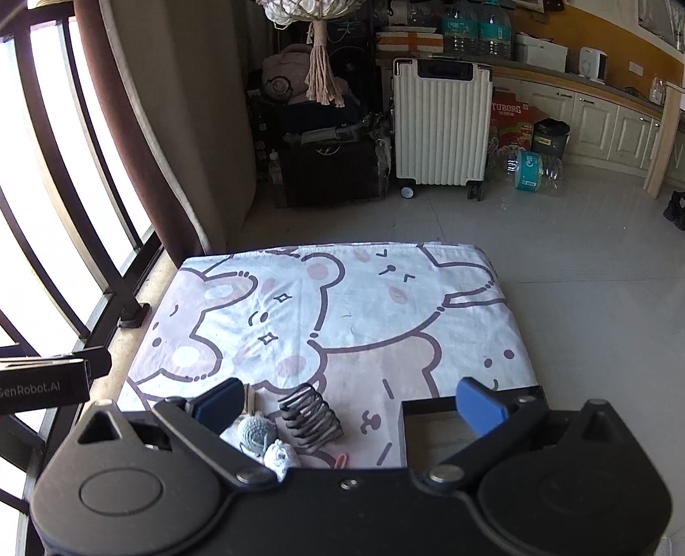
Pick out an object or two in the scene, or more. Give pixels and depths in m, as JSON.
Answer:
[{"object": "grey crochet ball", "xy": [257, 430], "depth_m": 0.385}, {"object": "black box", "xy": [428, 430], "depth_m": 0.406}, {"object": "white knitted toy", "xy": [283, 456], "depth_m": 0.361}]

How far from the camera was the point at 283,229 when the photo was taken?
1.134m

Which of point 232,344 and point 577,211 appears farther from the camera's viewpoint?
point 577,211

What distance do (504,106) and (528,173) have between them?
1.152ft

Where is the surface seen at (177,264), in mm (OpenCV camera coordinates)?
(-446, -41, 808)

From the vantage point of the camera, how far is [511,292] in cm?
82.2

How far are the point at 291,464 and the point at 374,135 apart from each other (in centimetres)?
109.9

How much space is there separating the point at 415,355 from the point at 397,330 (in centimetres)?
6.1

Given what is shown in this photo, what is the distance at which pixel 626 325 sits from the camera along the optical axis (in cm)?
67.7

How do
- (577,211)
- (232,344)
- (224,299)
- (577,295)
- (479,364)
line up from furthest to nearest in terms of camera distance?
(577,211) → (577,295) → (224,299) → (232,344) → (479,364)

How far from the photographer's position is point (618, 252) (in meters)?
0.910

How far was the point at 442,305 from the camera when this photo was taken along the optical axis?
1.912 ft

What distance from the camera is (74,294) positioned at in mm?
554

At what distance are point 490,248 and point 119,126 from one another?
1.081m

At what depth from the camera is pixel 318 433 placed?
0.384m

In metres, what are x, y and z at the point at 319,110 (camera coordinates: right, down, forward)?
(-0.085, -0.602, 1.061)

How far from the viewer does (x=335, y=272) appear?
676 mm

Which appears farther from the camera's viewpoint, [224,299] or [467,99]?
[467,99]
